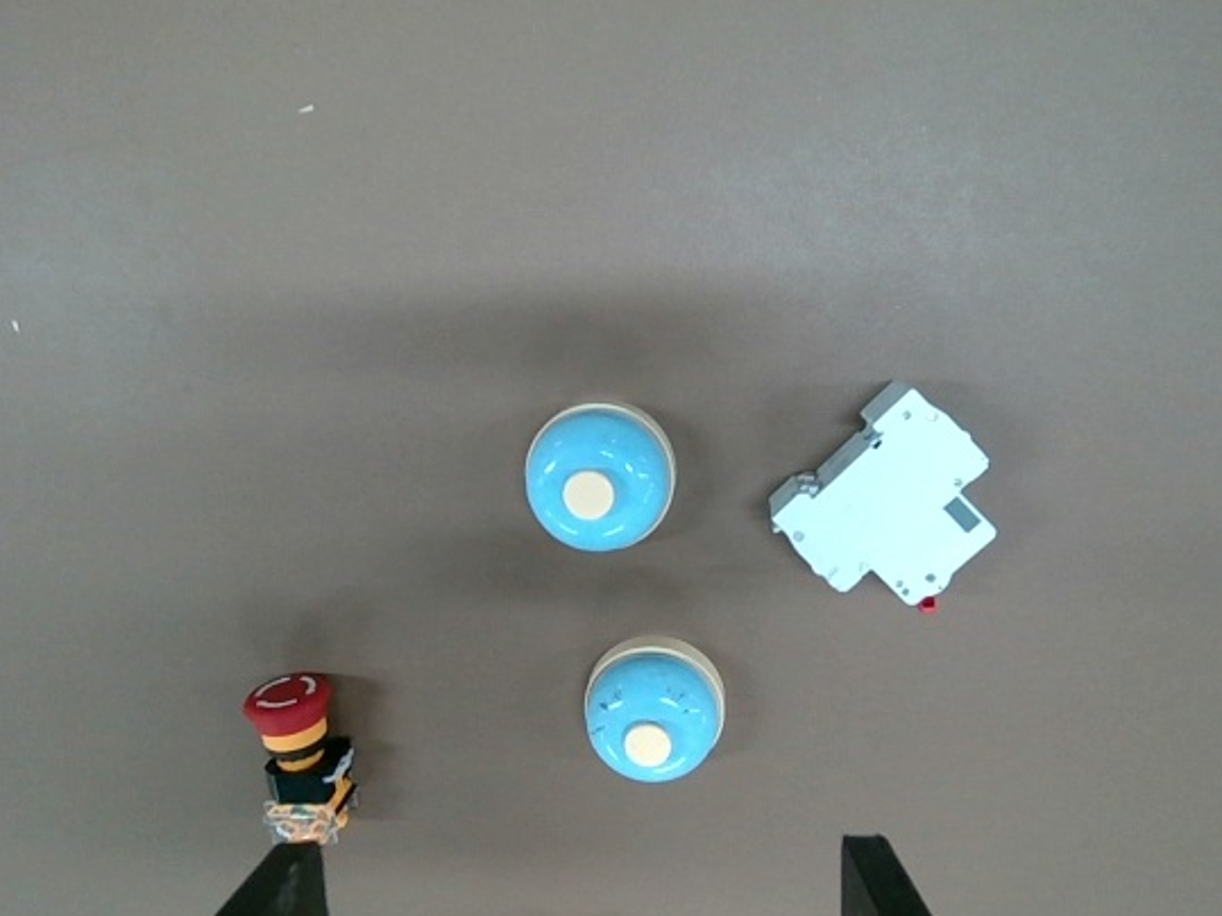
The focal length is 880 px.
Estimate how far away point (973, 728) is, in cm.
39.8
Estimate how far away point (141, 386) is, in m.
0.390
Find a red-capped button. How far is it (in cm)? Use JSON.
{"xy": [284, 706], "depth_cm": 39.8}
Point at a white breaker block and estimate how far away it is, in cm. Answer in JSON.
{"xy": [885, 509], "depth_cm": 34.0}
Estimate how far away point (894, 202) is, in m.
0.340
